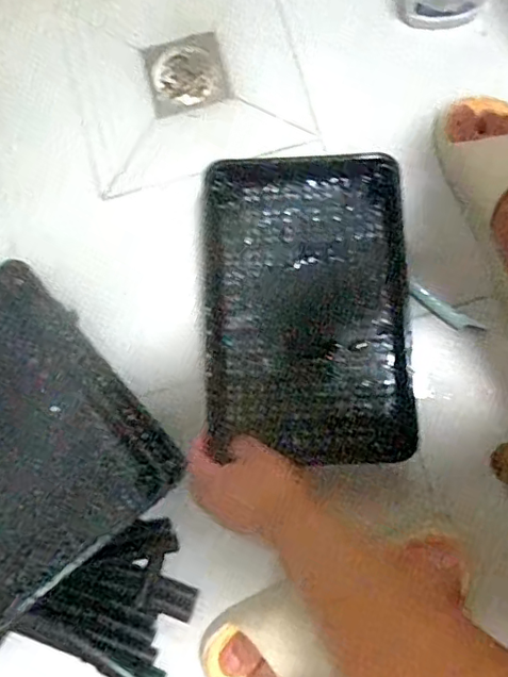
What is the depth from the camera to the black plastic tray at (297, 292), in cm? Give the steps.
Opposite edges: (308, 156), (308, 465)
Actual span across the line of sight ≈ 33.8 cm
Span in the image = 465 − 156 = 309 px
Focal length ≈ 600 px
Depth = focal length × actual span / span in the image = 600 × 33.8 / 309 = 65.6 cm
